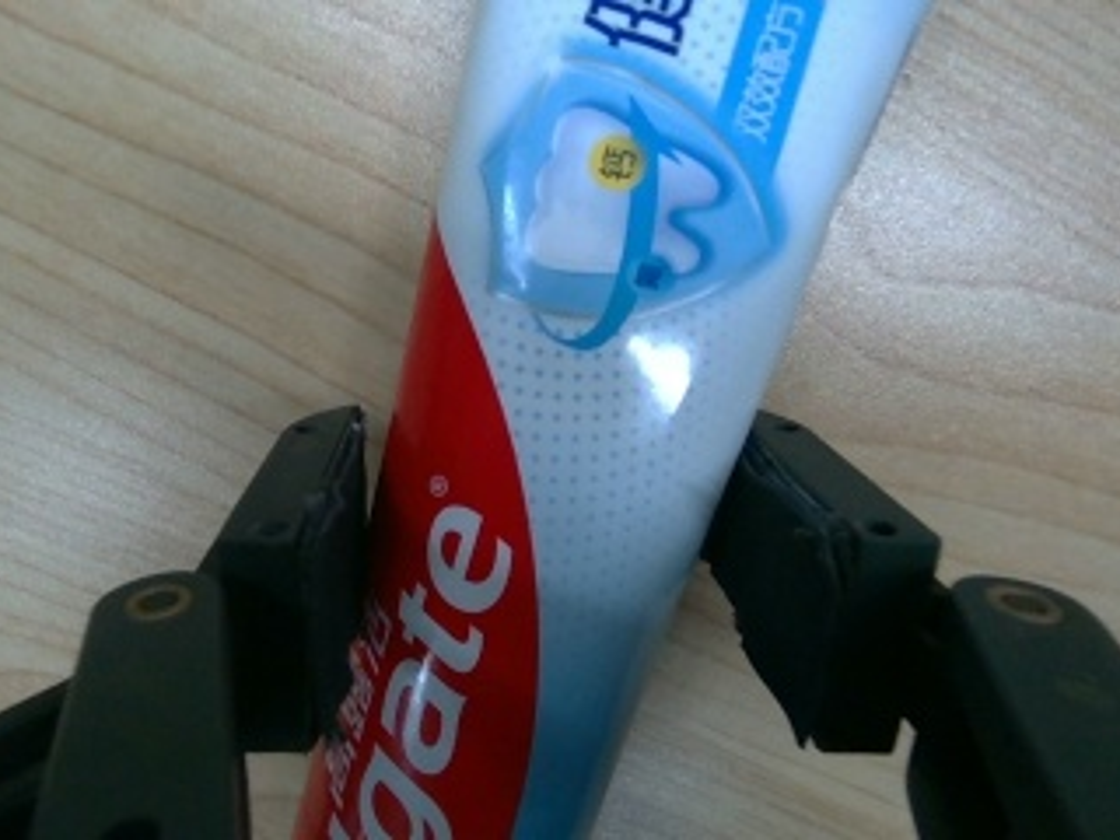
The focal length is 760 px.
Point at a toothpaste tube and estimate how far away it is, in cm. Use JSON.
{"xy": [666, 117], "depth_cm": 6.3}
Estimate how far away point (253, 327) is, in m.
0.111
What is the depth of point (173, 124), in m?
0.106
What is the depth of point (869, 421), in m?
0.108
